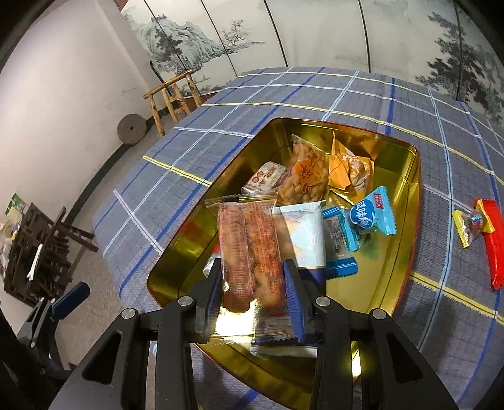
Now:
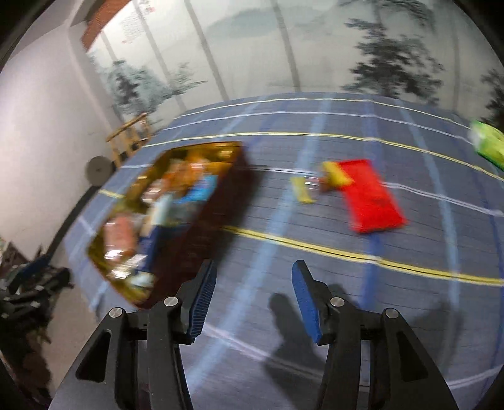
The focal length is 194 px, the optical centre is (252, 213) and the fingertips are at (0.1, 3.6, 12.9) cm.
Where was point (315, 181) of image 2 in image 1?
[469, 219]
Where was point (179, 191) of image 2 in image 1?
[316, 192]
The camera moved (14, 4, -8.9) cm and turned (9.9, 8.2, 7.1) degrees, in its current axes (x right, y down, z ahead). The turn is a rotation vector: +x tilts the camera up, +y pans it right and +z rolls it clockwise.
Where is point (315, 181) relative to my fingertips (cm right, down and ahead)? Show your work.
In image 1: (469, 219)
Lens distortion: too large to triangulate
Depth ≈ 21.5 cm
Right of the camera ≈ 7.3 cm
Down from the camera ≈ -3.8 cm
From the fingertips = (right, down, depth) - fingertips = (7.3, -3.8, 21.5) - (0.1, 3.6, 12.9) = (7.2, -7.4, 8.6) cm
Between the fingers? no
